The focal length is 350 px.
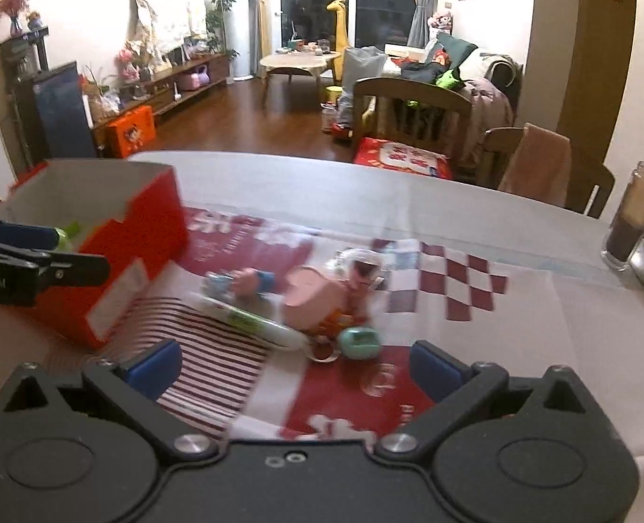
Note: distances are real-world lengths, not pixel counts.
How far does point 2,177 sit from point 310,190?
199.0 centimetres

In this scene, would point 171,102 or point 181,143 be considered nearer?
point 181,143

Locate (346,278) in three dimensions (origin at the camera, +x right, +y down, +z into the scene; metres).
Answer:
(0.025, 0.018, 0.373)

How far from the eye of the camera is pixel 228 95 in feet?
11.762

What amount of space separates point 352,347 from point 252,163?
42.5 cm

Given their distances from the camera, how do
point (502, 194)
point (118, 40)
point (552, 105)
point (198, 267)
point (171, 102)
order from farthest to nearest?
point (171, 102) → point (118, 40) → point (552, 105) → point (502, 194) → point (198, 267)

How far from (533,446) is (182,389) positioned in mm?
286

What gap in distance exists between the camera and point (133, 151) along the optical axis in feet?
7.837

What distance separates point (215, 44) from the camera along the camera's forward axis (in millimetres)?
3609

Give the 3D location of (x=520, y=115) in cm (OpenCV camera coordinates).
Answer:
(115.4, -83.2, 166.5)

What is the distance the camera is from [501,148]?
83.7cm

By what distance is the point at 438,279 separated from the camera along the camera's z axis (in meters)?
0.377

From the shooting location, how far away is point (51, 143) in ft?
5.378

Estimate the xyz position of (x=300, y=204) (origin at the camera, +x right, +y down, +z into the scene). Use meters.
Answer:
(-0.031, -0.083, 0.507)

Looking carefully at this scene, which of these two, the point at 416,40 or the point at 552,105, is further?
the point at 416,40

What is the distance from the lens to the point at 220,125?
111.61 inches

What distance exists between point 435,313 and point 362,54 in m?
2.367

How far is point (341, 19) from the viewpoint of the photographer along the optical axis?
3704 mm

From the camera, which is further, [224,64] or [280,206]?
[224,64]

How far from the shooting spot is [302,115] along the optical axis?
302.1 cm

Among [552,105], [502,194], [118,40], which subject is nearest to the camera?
[502,194]

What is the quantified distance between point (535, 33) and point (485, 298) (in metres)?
1.870

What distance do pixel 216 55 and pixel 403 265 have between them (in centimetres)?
418.3
